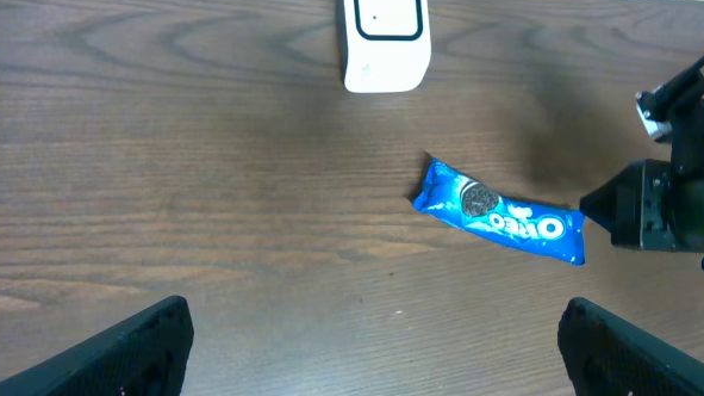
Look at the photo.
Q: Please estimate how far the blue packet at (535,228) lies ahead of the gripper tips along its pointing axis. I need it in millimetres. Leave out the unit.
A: 269
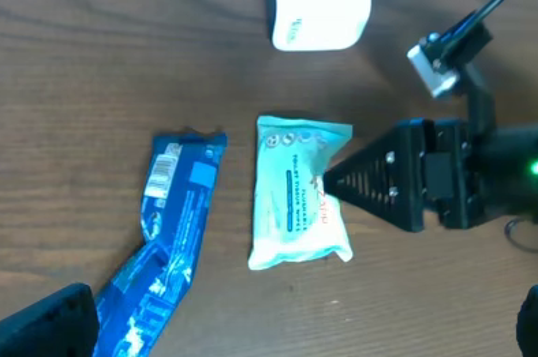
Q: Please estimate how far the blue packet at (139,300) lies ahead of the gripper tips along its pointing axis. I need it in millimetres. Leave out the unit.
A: 158
